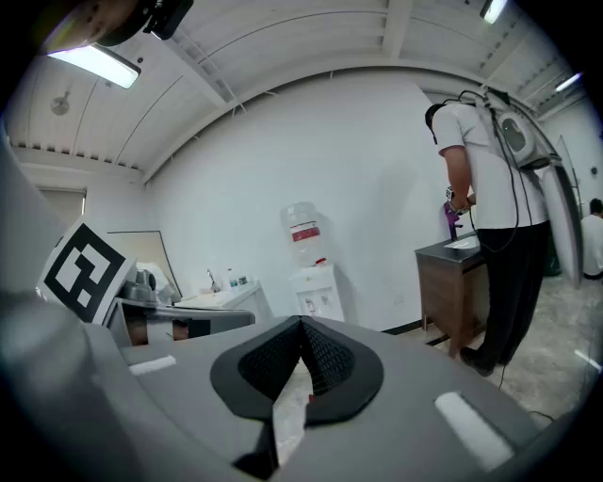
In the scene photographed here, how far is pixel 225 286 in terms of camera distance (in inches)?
55.14

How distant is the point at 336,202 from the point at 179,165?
81.06 inches

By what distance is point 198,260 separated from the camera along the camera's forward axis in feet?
4.85

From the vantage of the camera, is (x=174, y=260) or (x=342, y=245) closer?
(x=342, y=245)

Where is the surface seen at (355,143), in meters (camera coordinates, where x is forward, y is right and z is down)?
(0.933, 0.420, -0.770)

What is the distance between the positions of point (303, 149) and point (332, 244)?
801 mm

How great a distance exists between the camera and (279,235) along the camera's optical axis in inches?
46.32

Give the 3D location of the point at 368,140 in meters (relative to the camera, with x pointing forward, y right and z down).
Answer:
(0.904, 0.523, -0.793)

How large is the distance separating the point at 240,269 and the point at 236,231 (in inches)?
14.84

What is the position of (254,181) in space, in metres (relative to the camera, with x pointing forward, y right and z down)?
(1.169, -0.411, -0.546)

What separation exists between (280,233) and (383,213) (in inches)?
32.53

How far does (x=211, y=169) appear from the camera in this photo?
127.5 centimetres

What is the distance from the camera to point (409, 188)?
2.882 ft

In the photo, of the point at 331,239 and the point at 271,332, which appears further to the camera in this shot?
the point at 331,239

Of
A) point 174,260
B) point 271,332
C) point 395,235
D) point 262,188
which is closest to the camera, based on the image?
point 271,332

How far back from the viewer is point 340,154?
0.97m

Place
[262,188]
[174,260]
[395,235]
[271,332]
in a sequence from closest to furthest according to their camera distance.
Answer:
[271,332] < [395,235] < [262,188] < [174,260]

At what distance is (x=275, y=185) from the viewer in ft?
3.70

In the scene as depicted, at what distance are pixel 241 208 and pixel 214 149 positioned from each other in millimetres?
795

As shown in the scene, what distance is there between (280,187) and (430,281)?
4.492 feet

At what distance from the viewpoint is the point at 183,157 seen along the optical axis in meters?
1.38

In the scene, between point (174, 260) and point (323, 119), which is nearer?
point (323, 119)

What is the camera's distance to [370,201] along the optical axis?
38.04 inches
